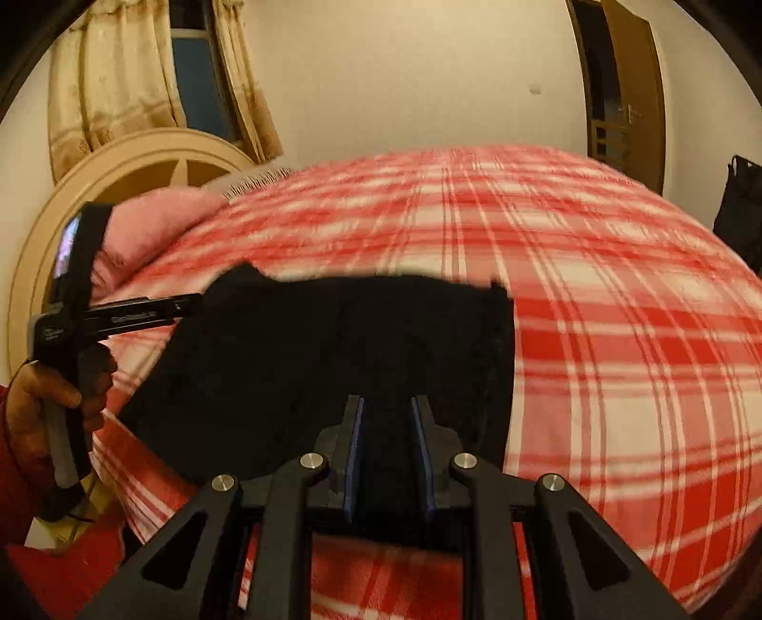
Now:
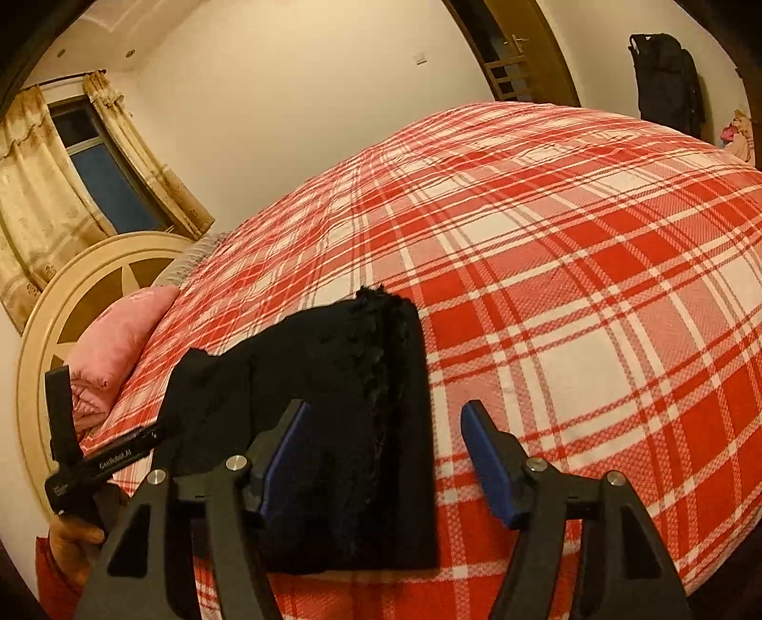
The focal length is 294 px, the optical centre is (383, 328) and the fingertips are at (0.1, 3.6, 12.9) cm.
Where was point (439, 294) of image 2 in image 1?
[531, 312]
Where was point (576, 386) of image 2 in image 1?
[625, 433]
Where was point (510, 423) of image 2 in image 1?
[572, 445]
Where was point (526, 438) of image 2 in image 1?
[581, 461]
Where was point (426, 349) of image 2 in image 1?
[515, 355]
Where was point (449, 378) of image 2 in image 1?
[529, 389]
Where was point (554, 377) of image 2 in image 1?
[611, 420]
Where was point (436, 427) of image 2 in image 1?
[511, 426]
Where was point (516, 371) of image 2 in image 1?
[585, 404]
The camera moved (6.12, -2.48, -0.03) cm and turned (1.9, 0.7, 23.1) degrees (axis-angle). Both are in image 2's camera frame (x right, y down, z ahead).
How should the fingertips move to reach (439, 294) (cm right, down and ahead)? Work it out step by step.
Same point in image 1: (531, 312)
Lens distortion: too large to triangulate
Depth by eye ≈ 21.9 cm
Right of the camera = (x − centre x) × depth ÷ focal length = (439 − 383) × 21.9 ÷ 294 = 4.2 cm
Down from the camera = (y − centre y) × depth ÷ focal length = (294 − 328) × 21.9 ÷ 294 = -2.5 cm
From the fingertips = (right, down, depth) − fingertips = (4.2, -2.5, 21.9) − (0.1, 3.6, 12.9) = (4.1, -6.1, 9.0) cm
If I closed now, would that point be between the fingertips? no
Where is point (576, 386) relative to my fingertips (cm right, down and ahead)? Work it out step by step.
Same point in image 1: (625, 433)
Lens distortion: too large to triangulate
Depth by eye ≈ 12.7 cm
Right of the camera ≈ 10.0 cm
Down from the camera ≈ 3.0 cm
From the fingertips = (right, down, depth) − fingertips = (10.0, 3.0, 12.7) − (0.1, 3.6, 12.9) = (9.9, -0.6, -0.2) cm
If I closed now, would that point be between the fingertips? no
